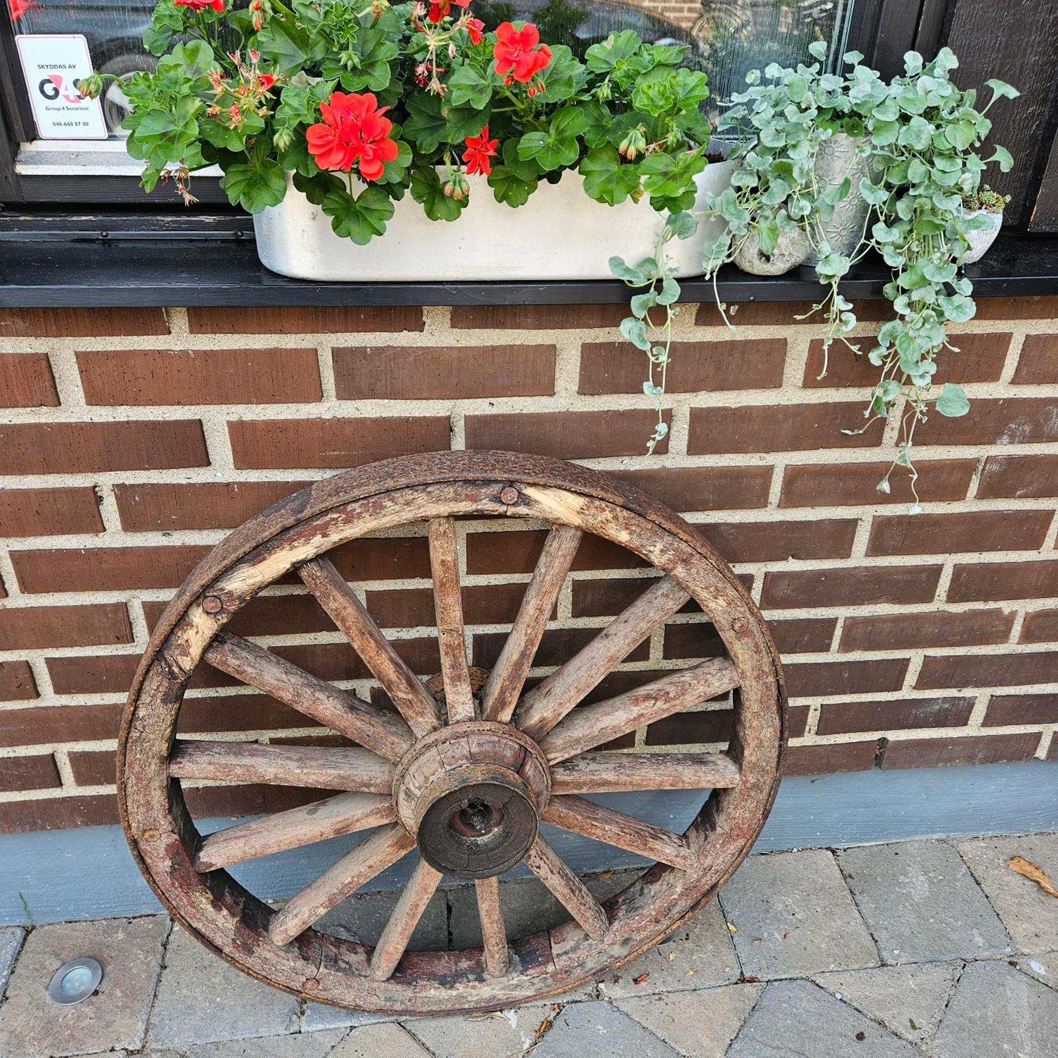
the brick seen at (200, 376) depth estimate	1.55 m.
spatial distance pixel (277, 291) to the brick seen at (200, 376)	0.14 m.
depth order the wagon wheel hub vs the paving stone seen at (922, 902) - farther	The paving stone.
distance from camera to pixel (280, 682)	1.57 m.
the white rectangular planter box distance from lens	1.47 m.
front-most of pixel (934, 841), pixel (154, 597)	Pixel (154, 597).
